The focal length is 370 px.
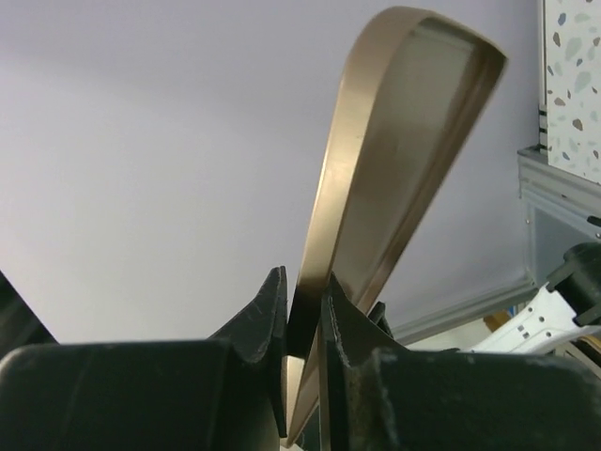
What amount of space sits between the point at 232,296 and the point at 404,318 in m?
0.366

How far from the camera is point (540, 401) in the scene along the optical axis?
3.0 cm

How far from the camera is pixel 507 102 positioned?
610 mm

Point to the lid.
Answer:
(404, 141)

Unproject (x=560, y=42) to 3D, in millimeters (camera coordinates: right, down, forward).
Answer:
(341, -255, 493)

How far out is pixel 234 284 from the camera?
2.240 ft

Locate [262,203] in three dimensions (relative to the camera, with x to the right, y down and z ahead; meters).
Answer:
(-0.076, -0.047, 0.620)

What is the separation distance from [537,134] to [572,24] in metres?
0.213

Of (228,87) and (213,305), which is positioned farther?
(213,305)

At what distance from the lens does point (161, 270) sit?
2.122 ft

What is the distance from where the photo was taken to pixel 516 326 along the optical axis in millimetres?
470

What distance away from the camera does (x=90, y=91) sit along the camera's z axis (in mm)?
508

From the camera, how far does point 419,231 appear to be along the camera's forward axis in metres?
0.696

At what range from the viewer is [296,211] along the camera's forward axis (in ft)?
2.091

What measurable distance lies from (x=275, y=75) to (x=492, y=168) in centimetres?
41.6

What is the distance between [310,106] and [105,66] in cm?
28.8

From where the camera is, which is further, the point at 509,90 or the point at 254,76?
the point at 509,90

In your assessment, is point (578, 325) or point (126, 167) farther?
point (126, 167)
